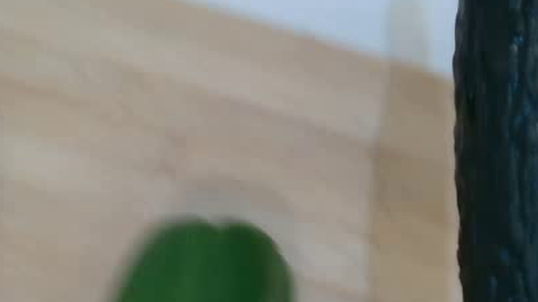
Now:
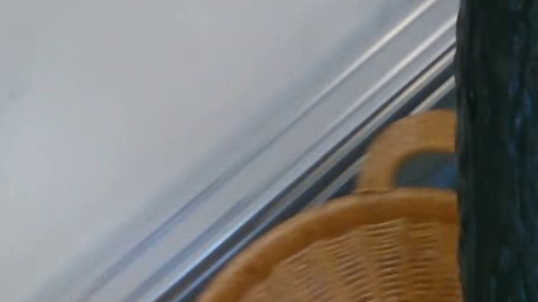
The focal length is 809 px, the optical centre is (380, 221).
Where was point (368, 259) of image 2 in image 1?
out of view
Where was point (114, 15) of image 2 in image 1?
out of view
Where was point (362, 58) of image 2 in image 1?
out of view
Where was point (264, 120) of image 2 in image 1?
out of view
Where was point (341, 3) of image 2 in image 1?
out of view
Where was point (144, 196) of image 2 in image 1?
out of view
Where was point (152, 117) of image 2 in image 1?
out of view
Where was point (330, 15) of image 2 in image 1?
out of view
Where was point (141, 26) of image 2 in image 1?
out of view
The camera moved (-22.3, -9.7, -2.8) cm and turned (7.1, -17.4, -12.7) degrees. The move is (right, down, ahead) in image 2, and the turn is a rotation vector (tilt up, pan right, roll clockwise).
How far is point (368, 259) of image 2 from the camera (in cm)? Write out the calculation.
In image 1: out of view, so can't triangulate
Depth by eye ~ 48.6 cm
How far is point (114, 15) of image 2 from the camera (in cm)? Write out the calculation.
In image 1: out of view, so can't triangulate
Depth by eye ~ 48.6 cm
